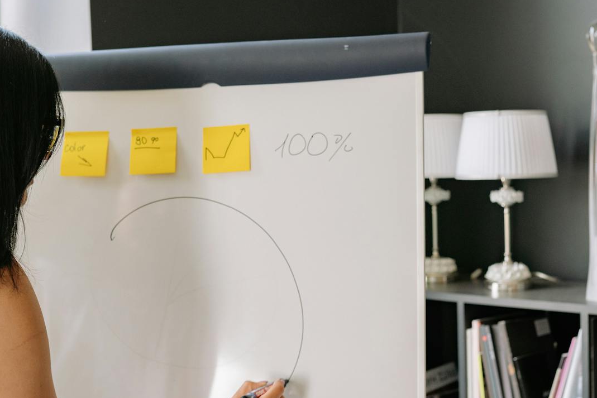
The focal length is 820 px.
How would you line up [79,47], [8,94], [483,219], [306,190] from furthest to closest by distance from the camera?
1. [483,219]
2. [79,47]
3. [306,190]
4. [8,94]

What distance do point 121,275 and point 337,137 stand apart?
0.45 metres

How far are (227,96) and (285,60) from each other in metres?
0.12

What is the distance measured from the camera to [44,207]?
1.48 metres

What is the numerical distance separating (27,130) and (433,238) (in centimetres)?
146

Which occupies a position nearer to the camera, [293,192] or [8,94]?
[8,94]

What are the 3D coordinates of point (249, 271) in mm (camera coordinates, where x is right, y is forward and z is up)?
(-79, 1329, -117)

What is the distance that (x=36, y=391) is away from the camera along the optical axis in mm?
1013

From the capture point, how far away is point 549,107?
85.5 inches

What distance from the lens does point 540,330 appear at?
1911 mm

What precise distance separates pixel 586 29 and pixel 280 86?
3.62ft

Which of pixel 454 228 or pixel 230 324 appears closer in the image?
pixel 230 324

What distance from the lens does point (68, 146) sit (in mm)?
1473

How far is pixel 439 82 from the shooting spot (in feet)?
8.03

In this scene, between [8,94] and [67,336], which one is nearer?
[8,94]

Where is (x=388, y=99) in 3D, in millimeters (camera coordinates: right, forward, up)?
(138, 1263, 152)

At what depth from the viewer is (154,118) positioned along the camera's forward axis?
142 cm

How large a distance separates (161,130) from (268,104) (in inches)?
7.7

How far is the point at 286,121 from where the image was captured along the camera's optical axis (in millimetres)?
1332

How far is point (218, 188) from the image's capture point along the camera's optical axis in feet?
4.47

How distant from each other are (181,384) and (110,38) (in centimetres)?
86

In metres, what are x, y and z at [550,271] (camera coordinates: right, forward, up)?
(0.68, 2.16, -0.19)

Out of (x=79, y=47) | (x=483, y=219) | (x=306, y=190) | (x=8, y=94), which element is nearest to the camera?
(x=8, y=94)
